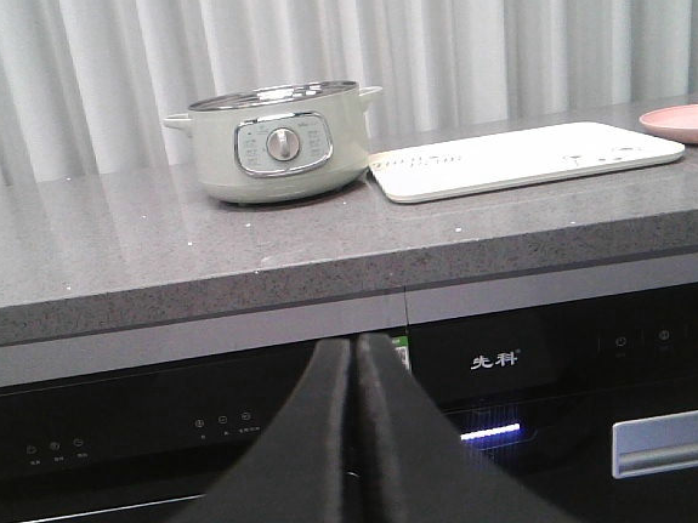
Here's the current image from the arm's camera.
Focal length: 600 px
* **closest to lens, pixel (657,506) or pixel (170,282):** Pixel (170,282)
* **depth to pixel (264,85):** 117.0 cm
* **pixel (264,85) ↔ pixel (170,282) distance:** 69.8 cm
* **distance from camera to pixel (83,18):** 108.7 cm
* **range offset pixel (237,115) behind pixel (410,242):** 12.3 cm
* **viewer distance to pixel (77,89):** 114.0 cm
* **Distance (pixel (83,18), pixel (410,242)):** 85.0 cm
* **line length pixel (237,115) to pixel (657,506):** 67.1 cm
